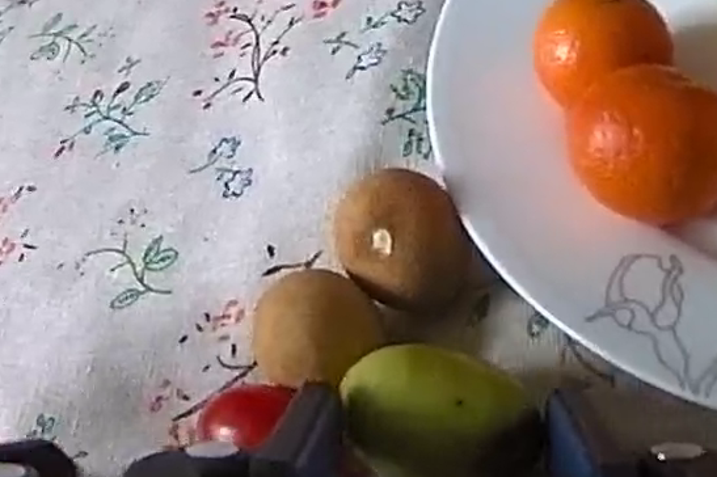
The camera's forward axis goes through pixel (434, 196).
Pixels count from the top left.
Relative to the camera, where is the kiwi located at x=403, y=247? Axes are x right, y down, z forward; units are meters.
-0.006, 0.013, 0.187
